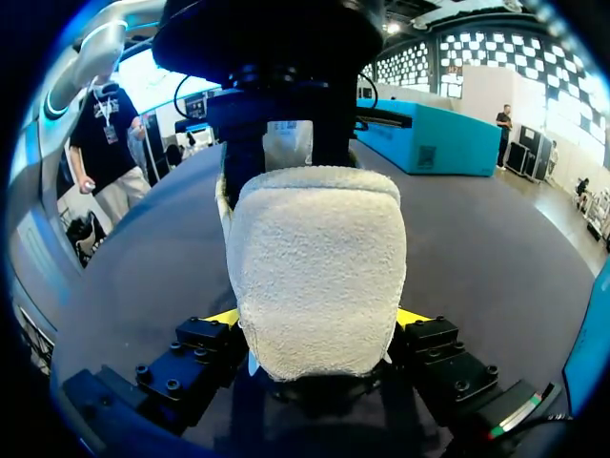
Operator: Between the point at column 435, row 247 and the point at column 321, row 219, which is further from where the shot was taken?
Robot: The point at column 435, row 247 is farther.
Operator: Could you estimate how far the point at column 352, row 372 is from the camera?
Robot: Maybe 6.9 cm.
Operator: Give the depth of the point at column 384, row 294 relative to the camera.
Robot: About 7.1 cm from the camera.
